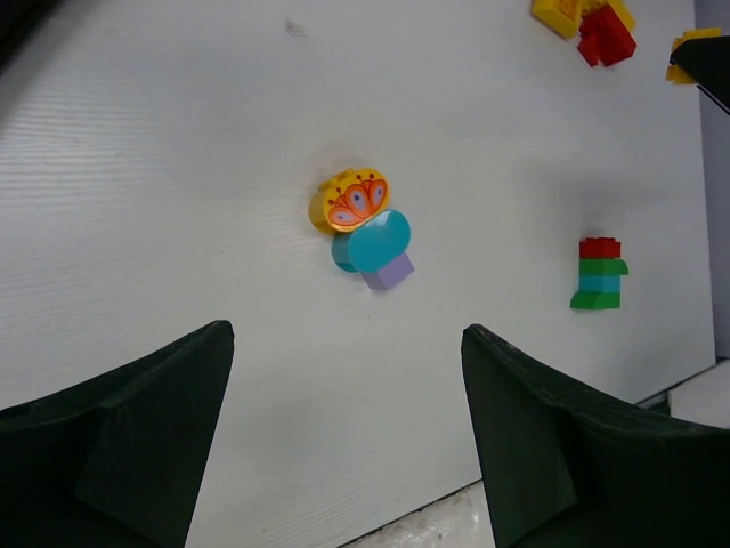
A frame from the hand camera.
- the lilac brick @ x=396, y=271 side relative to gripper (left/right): right
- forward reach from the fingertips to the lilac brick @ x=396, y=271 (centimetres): 15.9
